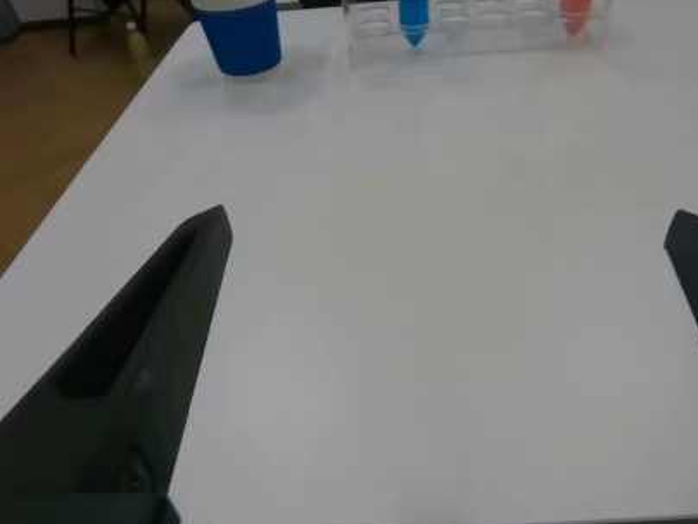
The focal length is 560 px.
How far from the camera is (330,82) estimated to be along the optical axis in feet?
1.64

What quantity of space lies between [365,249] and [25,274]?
0.21 m

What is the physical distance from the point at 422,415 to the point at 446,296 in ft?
0.24

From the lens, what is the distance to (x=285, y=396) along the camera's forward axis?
0.27 m

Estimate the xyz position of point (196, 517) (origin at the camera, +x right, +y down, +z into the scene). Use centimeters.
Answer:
(-6.0, 10.2, 23.2)

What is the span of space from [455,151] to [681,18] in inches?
12.85

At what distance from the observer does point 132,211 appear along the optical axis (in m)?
0.39

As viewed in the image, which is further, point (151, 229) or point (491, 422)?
point (151, 229)

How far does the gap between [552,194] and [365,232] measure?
0.12m

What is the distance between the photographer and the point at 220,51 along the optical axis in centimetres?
50.4

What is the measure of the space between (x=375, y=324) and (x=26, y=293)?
0.686 feet

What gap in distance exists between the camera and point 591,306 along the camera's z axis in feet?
0.91

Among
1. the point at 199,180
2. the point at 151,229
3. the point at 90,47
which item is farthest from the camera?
the point at 90,47

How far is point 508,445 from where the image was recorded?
23.2 cm

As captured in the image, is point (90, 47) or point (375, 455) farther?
point (90, 47)

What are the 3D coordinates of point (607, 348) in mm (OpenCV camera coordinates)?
(125, 42, 258)

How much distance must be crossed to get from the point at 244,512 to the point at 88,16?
3.22 meters

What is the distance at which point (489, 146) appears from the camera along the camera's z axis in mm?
396

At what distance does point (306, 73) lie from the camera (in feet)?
1.70

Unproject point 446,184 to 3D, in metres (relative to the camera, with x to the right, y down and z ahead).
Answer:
(0.066, -0.052, 0.369)

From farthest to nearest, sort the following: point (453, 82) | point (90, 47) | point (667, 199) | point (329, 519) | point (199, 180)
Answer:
1. point (90, 47)
2. point (453, 82)
3. point (199, 180)
4. point (667, 199)
5. point (329, 519)

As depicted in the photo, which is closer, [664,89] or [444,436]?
[444,436]

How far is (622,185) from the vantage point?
0.34 metres
